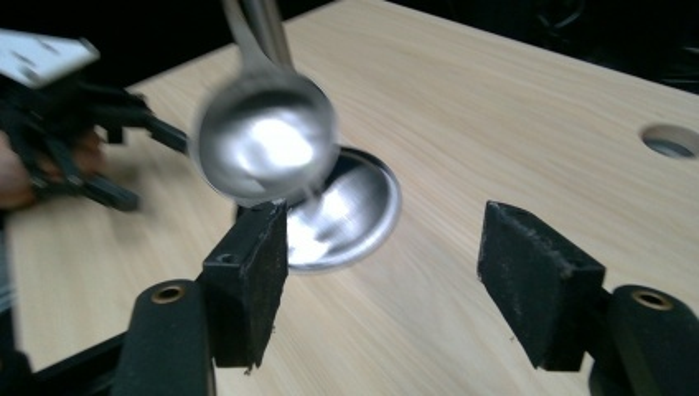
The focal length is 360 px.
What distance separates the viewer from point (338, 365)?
0.224m

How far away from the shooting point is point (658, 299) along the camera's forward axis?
0.065 metres

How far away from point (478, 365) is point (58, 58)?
1.194 feet

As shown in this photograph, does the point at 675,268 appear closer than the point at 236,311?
No

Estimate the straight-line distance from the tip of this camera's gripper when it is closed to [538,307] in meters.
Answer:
0.051

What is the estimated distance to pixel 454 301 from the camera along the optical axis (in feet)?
0.794

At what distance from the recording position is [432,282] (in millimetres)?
253

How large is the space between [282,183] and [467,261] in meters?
0.143

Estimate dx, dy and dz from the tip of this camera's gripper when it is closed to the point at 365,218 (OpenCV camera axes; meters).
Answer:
(0.005, 0.011, 0.183)

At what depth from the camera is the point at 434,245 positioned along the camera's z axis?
27.4cm

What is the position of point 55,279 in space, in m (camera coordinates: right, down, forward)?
(-0.250, 0.070, 0.303)

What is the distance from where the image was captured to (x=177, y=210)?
33.8 centimetres

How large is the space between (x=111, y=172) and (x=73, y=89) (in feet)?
0.380

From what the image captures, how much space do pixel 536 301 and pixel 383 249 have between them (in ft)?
0.664

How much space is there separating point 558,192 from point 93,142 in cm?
41.3

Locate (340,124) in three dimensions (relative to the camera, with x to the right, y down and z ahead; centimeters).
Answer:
(-0.9, -8.0, 39.1)

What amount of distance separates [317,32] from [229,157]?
0.401 meters

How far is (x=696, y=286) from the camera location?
8.93 inches

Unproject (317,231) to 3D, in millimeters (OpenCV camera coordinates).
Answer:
(-26, 28, 292)

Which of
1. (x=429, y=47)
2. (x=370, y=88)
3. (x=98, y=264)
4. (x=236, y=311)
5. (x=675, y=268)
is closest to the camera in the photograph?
(x=236, y=311)

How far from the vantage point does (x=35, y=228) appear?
0.350m

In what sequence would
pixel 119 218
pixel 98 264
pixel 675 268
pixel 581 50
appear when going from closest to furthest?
pixel 675 268 → pixel 98 264 → pixel 119 218 → pixel 581 50

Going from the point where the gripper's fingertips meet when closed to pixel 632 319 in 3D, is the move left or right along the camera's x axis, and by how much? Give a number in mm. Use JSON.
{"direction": "right", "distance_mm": 39}

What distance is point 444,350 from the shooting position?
22.1 centimetres

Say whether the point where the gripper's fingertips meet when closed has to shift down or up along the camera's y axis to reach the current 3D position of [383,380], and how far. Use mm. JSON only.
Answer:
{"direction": "down", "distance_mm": 103}

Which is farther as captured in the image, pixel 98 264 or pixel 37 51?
pixel 98 264

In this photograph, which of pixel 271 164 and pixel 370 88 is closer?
pixel 271 164
